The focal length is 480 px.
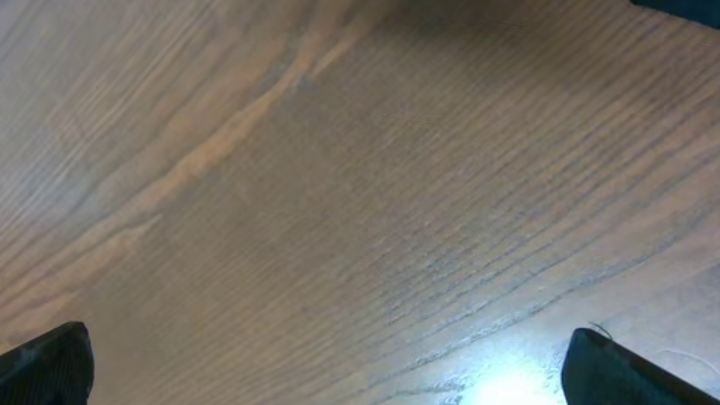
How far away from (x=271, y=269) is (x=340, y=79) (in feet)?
0.39

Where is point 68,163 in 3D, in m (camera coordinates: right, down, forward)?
(-0.221, -0.030, 0.348)

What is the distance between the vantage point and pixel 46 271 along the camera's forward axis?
1.197 ft

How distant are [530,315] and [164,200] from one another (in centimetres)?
23.2

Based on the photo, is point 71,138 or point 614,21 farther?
point 71,138

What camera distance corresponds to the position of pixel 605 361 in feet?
0.28

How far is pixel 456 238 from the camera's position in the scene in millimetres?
244

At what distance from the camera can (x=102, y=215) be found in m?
0.34

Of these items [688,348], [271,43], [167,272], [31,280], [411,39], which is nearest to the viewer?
[688,348]

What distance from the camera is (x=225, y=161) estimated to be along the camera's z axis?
0.962 ft

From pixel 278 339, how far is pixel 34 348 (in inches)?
8.58

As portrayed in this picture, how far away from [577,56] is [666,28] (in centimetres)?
3.4

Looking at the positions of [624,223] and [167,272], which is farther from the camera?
[167,272]

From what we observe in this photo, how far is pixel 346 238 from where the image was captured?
267mm

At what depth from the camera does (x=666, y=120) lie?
20.8 centimetres

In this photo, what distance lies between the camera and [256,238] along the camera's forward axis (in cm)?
28.9

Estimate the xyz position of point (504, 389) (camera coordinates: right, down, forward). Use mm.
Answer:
(70, 91, 241)

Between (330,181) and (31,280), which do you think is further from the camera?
(31,280)

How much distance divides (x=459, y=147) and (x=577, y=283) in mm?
82

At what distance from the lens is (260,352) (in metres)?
0.29

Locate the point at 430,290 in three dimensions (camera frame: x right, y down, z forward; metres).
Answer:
(0.036, 0.045, 0.251)

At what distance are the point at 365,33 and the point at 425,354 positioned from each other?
0.563 ft

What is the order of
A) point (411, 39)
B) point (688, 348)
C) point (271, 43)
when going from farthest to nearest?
point (271, 43) > point (411, 39) > point (688, 348)
